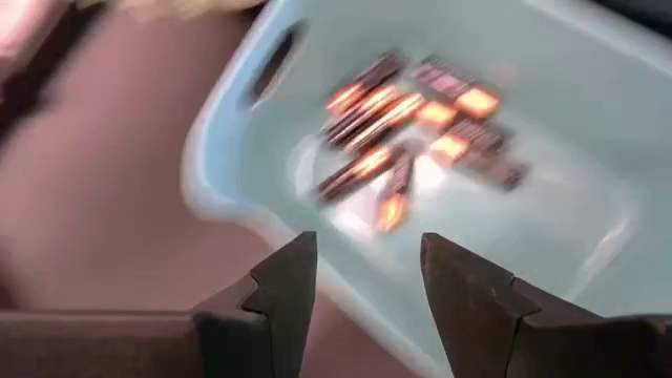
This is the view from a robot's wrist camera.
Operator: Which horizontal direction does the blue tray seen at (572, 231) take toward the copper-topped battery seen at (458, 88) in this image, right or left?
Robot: left
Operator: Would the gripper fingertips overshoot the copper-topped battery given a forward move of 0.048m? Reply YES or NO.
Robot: NO.
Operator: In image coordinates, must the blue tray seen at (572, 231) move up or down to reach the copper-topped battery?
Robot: up
